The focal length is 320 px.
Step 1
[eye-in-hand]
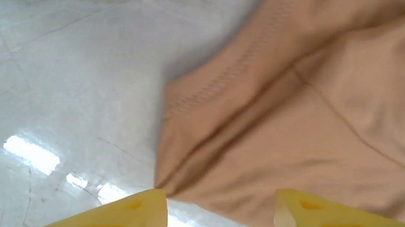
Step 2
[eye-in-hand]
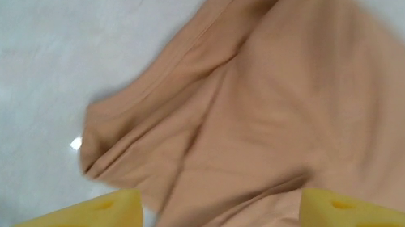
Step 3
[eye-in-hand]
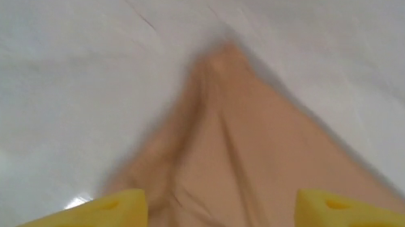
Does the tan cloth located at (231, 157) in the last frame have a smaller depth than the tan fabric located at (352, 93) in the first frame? nope
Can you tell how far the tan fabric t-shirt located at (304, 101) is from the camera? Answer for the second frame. approximately 0.223 m
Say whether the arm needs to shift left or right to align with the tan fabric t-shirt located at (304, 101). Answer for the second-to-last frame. right
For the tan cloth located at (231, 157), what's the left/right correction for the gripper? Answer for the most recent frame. right by 0.008 m
